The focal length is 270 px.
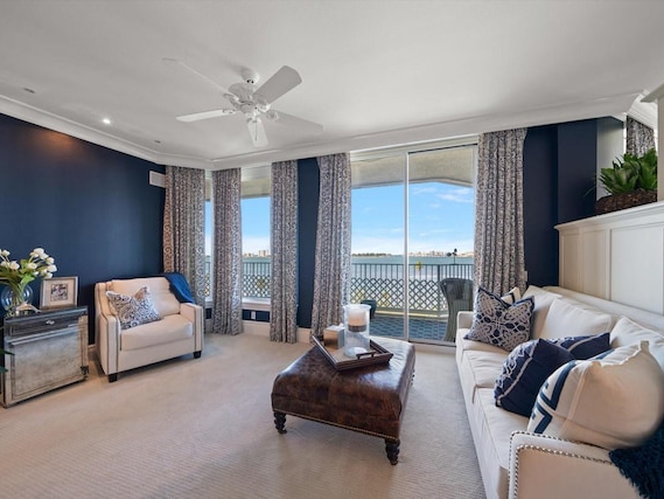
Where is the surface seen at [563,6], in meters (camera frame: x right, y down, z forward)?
(1.36, -1.42, 1.56)

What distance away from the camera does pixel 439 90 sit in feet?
8.02

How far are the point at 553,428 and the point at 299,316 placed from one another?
3394 millimetres

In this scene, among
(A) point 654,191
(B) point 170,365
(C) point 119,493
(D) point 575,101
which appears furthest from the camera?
(B) point 170,365

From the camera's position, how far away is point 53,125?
3.03m

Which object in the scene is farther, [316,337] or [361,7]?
[316,337]

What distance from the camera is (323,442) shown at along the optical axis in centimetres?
183

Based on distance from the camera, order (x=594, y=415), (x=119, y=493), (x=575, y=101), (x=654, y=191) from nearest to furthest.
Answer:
(x=594, y=415) → (x=119, y=493) → (x=654, y=191) → (x=575, y=101)

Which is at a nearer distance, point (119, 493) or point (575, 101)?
point (119, 493)

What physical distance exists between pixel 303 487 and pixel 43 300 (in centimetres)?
317

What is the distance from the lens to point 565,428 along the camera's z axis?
887 mm

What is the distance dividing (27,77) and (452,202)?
442 cm

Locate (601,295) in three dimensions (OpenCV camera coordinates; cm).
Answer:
(224, 38, 219)

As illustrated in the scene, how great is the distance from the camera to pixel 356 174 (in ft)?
13.1

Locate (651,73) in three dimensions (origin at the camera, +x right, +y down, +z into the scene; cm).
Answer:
(262, -144, 215)

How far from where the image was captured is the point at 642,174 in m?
2.12

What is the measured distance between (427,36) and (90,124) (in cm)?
365

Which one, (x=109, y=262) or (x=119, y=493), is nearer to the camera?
(x=119, y=493)

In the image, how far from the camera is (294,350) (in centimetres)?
363

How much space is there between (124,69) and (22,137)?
1639 mm

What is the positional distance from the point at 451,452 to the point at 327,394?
866 mm

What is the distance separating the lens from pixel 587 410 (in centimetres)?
85

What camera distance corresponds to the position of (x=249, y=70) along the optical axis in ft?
7.13
